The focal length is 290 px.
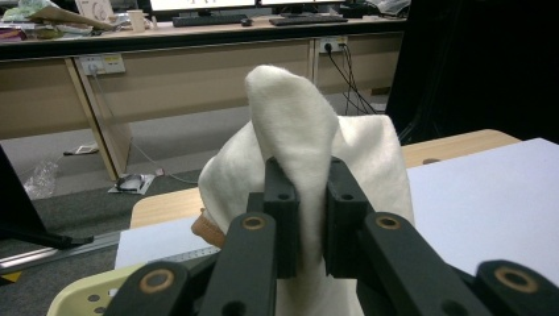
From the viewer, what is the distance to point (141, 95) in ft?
4.82

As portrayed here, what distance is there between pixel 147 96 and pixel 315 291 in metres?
1.60

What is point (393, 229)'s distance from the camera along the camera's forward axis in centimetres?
6.7

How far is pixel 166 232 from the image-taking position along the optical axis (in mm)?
386

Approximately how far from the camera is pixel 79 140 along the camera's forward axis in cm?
208.8

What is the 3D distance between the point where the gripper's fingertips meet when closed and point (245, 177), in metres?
0.02

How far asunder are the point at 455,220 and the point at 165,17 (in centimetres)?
184.6

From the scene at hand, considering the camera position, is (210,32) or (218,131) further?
(218,131)

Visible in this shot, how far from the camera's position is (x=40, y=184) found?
62.21 inches

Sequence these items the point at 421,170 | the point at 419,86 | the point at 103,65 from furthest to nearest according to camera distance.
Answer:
the point at 419,86 > the point at 103,65 > the point at 421,170

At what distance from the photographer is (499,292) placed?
5.0cm

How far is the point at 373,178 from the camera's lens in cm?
13.3

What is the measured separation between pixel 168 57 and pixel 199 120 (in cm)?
96.1

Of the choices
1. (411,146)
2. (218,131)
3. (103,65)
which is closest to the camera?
(411,146)

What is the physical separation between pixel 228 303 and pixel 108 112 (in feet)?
5.51

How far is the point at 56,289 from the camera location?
1114 mm

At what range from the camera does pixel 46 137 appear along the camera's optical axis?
2.12m

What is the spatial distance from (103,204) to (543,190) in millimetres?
1696

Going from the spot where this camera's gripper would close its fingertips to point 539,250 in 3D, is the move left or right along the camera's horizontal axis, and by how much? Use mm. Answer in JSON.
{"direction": "right", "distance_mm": 310}

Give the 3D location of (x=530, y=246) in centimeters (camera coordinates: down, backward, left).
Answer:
(11.1, -35.4, -31.4)

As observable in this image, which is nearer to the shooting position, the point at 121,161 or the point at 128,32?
the point at 128,32

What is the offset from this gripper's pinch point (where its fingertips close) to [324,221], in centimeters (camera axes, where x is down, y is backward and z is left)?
(1.2, 2.5, -0.5)

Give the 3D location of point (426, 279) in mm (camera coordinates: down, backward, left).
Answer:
(22, -52, -27)

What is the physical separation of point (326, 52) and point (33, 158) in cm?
200.0

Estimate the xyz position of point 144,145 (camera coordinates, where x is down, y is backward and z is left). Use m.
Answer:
(-0.091, -2.003, 0.945)

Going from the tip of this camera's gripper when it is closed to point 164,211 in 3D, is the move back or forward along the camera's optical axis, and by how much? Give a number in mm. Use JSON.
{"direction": "forward", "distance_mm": 338}

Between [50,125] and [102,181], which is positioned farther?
[102,181]
